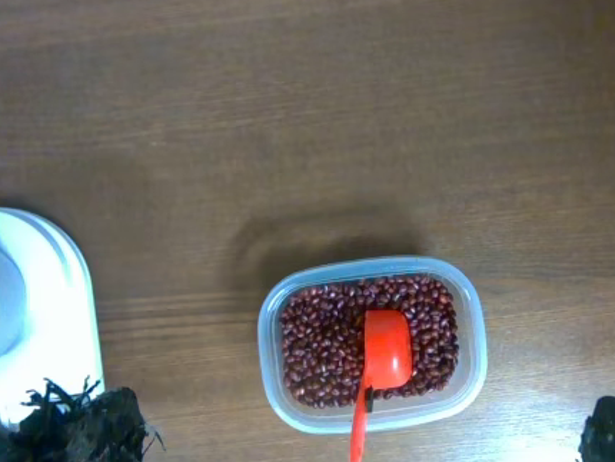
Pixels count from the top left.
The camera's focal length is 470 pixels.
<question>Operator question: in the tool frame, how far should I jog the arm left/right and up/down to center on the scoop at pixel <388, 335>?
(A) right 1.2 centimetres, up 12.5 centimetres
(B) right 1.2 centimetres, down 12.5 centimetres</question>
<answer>(B)</answer>
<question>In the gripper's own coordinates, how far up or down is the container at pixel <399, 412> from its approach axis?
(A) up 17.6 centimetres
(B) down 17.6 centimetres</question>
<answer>(B)</answer>
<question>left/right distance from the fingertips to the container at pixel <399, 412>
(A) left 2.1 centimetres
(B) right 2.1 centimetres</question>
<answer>(B)</answer>
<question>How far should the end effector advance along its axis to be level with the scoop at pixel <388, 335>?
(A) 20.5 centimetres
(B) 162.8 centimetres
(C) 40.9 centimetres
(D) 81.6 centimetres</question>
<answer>(A)</answer>
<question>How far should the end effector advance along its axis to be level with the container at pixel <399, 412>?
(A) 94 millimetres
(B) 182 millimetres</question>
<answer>(B)</answer>
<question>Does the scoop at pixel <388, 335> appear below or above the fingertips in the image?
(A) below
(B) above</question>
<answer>(B)</answer>
